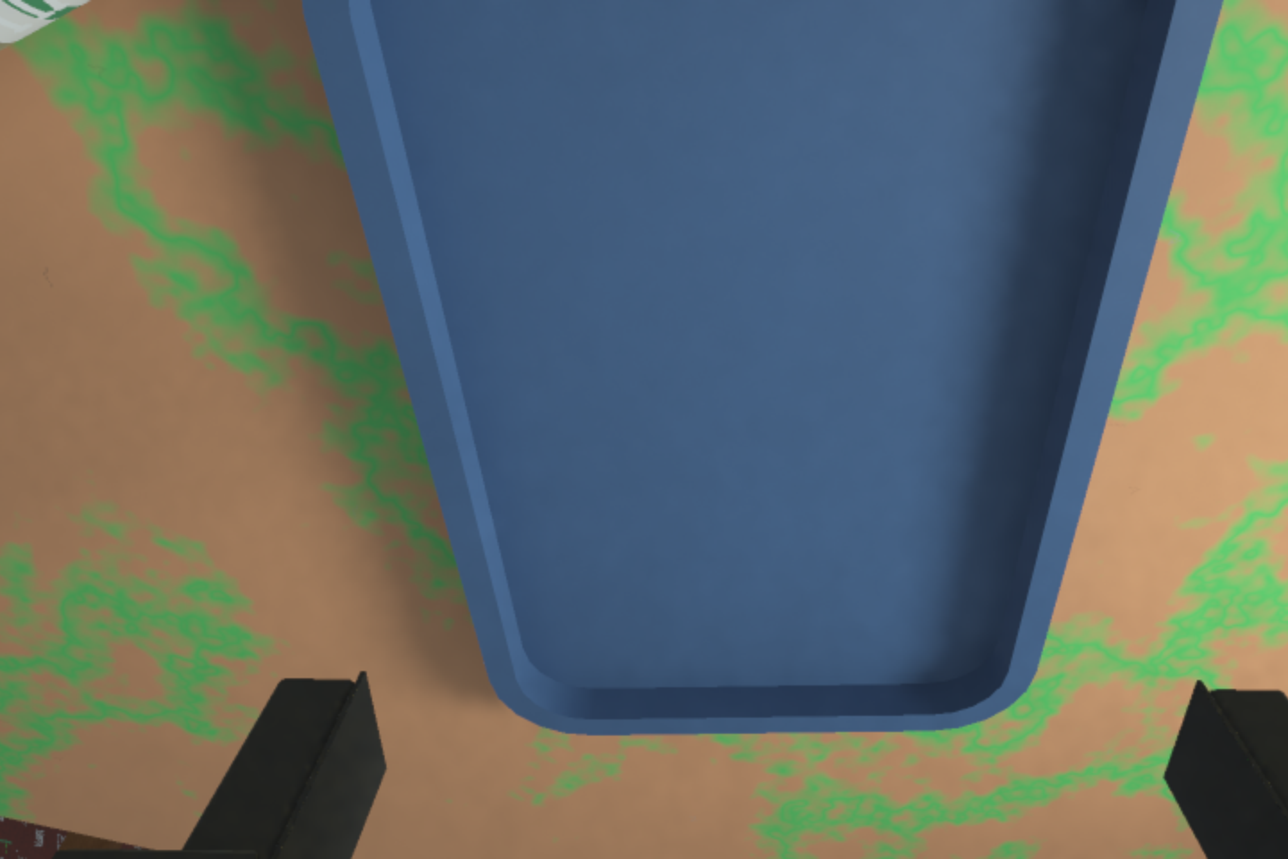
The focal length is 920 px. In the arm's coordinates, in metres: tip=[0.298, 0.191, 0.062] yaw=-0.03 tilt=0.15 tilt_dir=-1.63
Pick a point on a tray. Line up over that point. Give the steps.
Tray: at (761, 330)
Spot straight below the gripper: (757, 393)
Error right in the picture: about 0.000 m
Error up in the picture: about 0.015 m
Picture right, in the arm's axes = (cos(yaw), sin(yaw)) = (cos(-0.03), sin(-0.03)) = (1.000, -0.030)
Picture up, in the arm's axes = (-sin(yaw), cos(yaw)) = (0.030, 1.000)
Move = error right * picture right + error up * picture up = 0.000 * (1.000, -0.030) + 0.015 * (0.030, 1.000) = (0.000, 0.015) m
Goal = tip + move = (0.298, 0.191) + (0.000, 0.015) = (0.298, 0.206) m
Distance to move = sqrt(0.000^2 + 0.015^2) = 0.015 m
Lined up already (within 0.02 m)? 0.015 < 0.02, so yes
